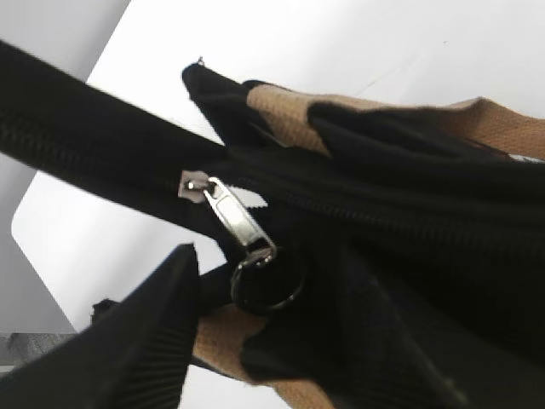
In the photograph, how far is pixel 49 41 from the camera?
24.03 inches

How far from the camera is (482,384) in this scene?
0.193 feet

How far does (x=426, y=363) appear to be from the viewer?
0.065 metres

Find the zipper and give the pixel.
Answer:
[409,217]

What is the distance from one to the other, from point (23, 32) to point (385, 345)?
0.674m

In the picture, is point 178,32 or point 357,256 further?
point 178,32

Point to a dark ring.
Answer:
(268, 285)

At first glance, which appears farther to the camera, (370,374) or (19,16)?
(19,16)

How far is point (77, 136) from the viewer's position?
0.344ft

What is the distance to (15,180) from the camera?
0.658 metres

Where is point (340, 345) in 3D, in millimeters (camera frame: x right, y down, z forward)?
(19, 44, 119)

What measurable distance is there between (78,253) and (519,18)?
54.0 centimetres

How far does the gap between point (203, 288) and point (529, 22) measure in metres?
0.291

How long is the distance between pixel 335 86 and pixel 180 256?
29.9 cm

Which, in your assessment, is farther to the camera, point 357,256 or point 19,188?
point 19,188

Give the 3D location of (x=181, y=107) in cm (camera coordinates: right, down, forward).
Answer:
(-11.1, -9.7, 50.0)

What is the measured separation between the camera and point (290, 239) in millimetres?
128

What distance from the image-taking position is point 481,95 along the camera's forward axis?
297 mm

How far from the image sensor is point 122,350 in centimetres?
6.9
